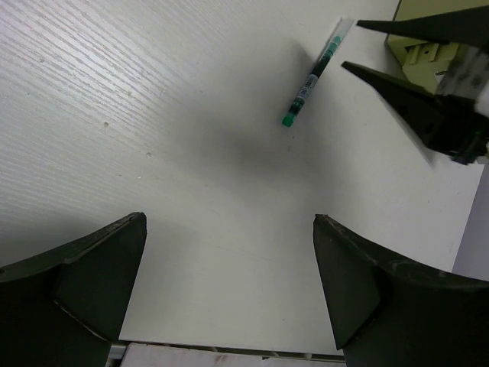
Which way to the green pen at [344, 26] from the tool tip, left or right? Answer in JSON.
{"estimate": "right"}
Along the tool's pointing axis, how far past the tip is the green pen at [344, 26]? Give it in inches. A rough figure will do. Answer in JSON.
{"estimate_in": 10}
